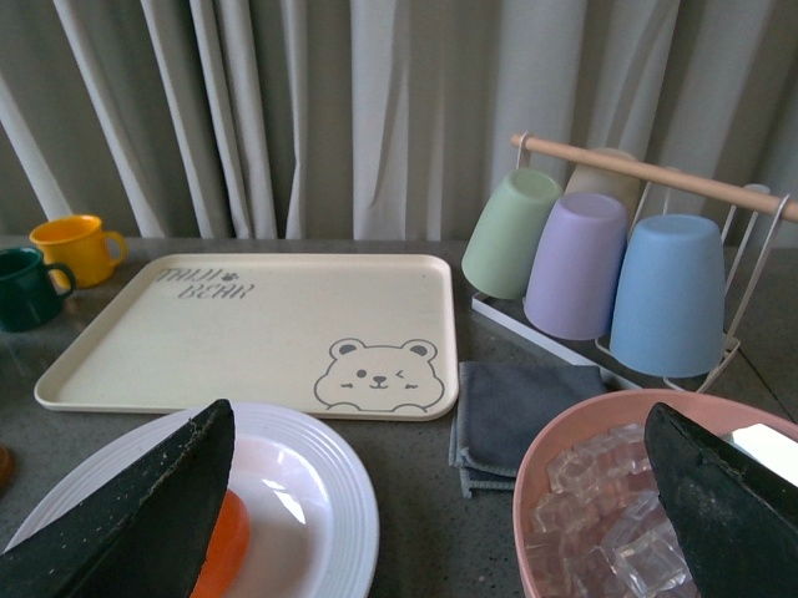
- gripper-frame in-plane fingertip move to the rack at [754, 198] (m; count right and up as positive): (0.251, -0.043)
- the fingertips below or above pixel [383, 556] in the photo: above
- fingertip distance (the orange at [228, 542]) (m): 0.243
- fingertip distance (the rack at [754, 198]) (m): 0.376
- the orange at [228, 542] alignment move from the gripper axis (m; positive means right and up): (-0.107, -0.192)
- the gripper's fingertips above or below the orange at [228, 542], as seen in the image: above
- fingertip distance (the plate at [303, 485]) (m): 0.272
